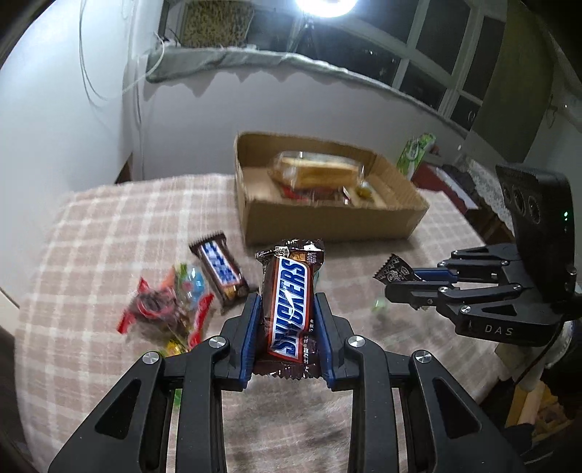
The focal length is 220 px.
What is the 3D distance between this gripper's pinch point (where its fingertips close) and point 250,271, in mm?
94

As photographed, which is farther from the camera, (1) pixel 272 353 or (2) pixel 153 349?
(2) pixel 153 349

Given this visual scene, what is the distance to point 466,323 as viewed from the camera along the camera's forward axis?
0.324 ft

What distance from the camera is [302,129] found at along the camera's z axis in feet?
2.283

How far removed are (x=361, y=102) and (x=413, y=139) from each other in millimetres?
333

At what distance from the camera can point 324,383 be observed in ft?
0.504

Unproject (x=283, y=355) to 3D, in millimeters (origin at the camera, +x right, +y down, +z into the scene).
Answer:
(-1, 52, 94)

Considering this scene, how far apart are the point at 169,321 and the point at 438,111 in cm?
242.1

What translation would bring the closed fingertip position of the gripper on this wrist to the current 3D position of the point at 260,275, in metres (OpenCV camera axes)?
(-0.026, -0.002, 0.086)

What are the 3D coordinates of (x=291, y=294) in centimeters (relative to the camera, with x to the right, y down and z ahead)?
(0.2, 2.6, 11.0)

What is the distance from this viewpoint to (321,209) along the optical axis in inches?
8.33

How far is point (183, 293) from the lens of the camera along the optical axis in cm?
16.9

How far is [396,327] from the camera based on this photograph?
20.2 cm

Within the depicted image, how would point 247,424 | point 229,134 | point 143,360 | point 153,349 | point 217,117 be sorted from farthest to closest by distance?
point 229,134 > point 217,117 > point 153,349 > point 247,424 > point 143,360

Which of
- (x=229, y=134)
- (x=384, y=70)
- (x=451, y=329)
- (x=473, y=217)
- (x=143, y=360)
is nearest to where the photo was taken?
(x=143, y=360)

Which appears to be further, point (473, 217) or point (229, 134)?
point (473, 217)

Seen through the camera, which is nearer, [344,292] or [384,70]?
[344,292]

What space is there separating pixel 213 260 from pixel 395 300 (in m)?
0.158

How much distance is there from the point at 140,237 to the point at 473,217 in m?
1.060

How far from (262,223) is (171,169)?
63.3 cm

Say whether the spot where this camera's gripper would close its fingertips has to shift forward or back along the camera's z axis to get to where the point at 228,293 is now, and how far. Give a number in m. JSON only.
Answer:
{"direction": "forward", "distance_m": 0.047}

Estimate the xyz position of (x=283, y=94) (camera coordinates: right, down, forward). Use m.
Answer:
(-0.012, -0.459, 0.587)

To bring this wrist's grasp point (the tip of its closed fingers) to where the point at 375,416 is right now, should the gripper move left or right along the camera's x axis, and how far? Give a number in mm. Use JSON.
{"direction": "right", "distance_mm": 24}

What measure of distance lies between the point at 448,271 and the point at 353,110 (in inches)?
28.84

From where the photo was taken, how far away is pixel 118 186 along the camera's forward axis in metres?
0.253

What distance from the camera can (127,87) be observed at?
15.35 inches

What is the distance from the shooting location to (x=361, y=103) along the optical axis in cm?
66.1
